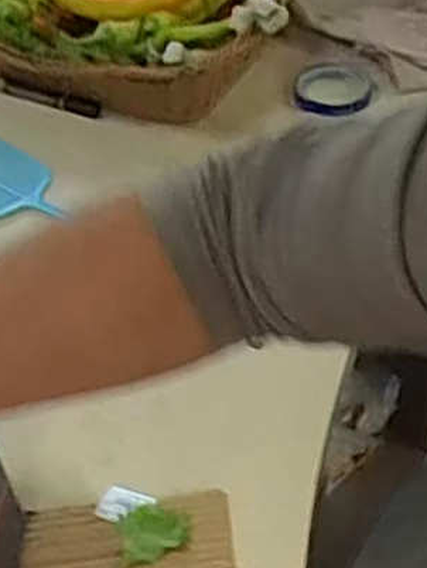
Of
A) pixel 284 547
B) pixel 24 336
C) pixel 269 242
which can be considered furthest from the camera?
pixel 284 547

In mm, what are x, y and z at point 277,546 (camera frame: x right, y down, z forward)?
(47, 193, 670)

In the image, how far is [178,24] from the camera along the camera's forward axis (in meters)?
1.066

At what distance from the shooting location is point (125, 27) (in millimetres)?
1029

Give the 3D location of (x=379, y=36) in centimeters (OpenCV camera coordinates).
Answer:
(20.2, -29.9, 114.8)

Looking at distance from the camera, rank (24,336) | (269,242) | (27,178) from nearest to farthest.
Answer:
(269,242), (24,336), (27,178)

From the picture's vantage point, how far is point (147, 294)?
391 mm

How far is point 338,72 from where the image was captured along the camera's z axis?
113.4 centimetres

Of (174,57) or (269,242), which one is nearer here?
(269,242)

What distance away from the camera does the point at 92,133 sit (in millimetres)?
1070

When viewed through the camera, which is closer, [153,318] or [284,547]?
[153,318]

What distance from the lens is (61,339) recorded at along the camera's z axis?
0.395 metres

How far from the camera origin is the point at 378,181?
32.8 centimetres

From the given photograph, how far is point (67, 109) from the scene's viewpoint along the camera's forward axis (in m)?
1.099

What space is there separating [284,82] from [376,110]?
124mm

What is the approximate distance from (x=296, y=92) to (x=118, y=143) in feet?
0.728

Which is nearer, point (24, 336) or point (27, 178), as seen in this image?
point (24, 336)

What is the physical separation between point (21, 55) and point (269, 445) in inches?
21.83

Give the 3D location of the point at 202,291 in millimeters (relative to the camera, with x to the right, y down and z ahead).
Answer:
(-4, 4, 395)

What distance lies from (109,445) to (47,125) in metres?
0.476

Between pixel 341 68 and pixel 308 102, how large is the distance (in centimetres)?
8.4

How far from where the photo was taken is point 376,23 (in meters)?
1.164

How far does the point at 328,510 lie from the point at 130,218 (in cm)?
128.1
